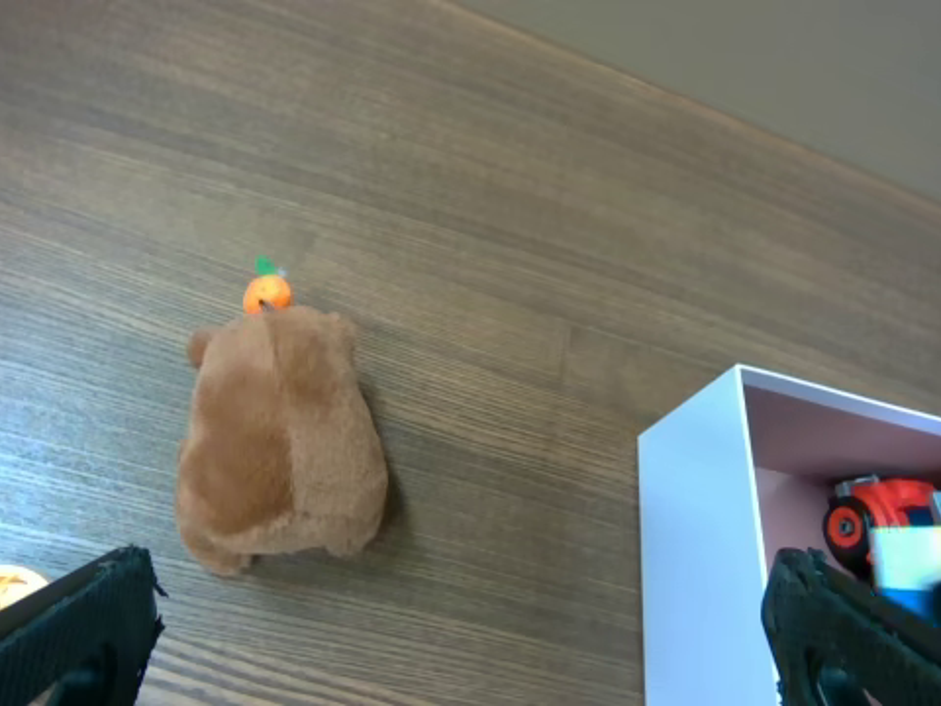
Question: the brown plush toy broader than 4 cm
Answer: yes

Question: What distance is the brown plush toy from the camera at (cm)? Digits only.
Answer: 21.9

